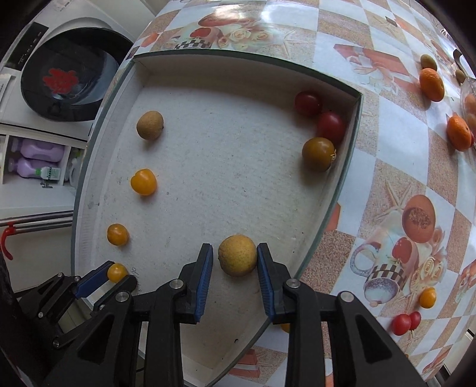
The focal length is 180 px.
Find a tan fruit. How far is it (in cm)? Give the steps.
Location: (237, 251)
Edge pixels: (237, 234), (237, 276)
Size in the image = 276 - 234 = 42 px
Actual size ≈ 2.7 cm
Depth = focal length * actual size / size in the image = 180 * 2.7 / 42 = 11.6 cm
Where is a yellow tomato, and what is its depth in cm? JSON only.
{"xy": [142, 182], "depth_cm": 13.2}
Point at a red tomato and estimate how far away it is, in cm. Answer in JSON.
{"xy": [308, 104], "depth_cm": 10.5}
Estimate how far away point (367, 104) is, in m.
0.11
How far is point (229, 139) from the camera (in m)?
0.13
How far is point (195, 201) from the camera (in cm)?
13.9
